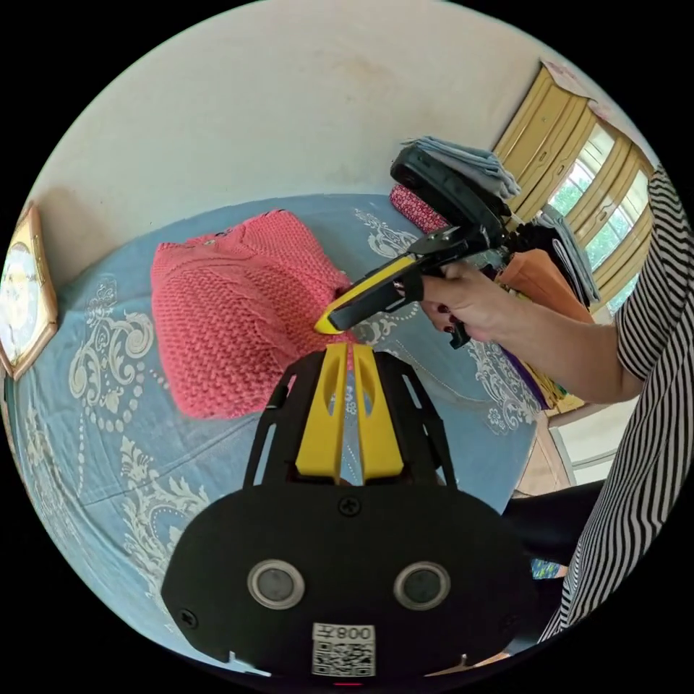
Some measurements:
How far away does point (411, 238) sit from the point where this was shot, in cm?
~63.1 centimetres
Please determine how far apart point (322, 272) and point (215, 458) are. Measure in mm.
~300 millimetres
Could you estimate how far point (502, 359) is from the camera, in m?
~0.478 metres
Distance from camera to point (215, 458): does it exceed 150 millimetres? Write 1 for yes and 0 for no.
1
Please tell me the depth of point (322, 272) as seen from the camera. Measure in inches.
~10.7 inches
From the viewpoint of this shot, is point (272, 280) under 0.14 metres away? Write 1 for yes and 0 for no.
0
